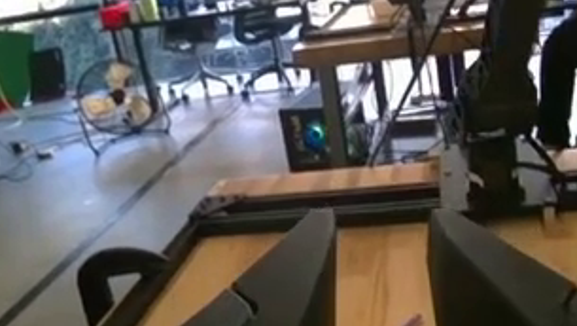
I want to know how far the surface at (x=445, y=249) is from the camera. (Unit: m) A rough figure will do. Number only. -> 0.1
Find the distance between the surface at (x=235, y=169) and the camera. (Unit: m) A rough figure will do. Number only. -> 3.7
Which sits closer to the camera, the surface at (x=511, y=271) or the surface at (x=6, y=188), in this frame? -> surface at (x=511, y=271)
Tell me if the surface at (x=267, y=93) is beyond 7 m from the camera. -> no
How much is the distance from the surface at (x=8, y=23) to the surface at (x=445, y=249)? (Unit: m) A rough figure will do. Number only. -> 5.7
